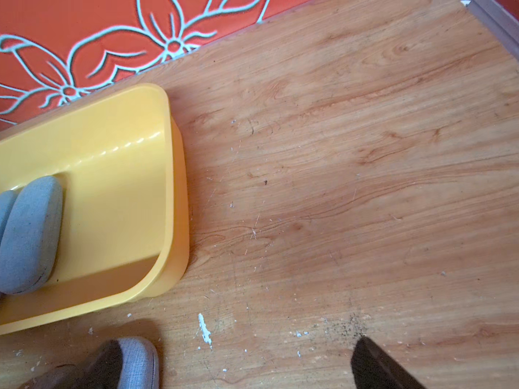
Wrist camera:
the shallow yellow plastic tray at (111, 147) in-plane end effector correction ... Left 19.8 cm, up 0.5 cm
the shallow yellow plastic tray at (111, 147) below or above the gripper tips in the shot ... Above
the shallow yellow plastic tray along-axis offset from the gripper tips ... 31.1 cm
